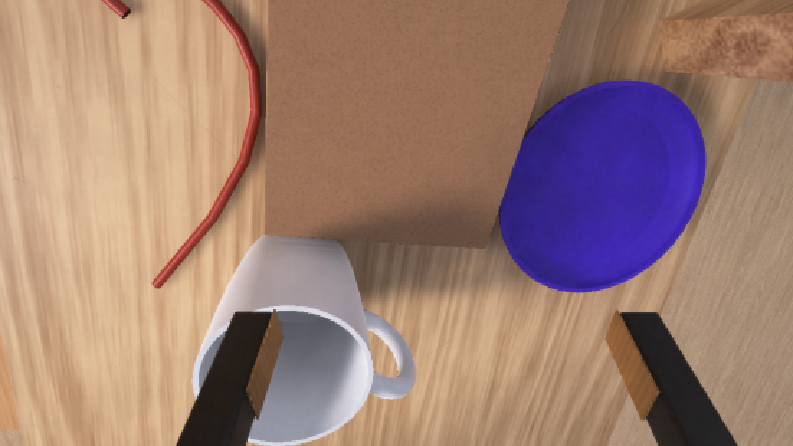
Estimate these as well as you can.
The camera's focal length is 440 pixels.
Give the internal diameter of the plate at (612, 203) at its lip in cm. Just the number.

13.1

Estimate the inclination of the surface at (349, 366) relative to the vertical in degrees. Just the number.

1

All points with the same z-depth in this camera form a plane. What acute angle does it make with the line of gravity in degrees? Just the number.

66

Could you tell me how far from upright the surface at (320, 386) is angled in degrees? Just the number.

1

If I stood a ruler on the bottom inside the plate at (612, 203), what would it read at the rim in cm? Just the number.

1.1

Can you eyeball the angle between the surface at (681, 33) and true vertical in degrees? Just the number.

0

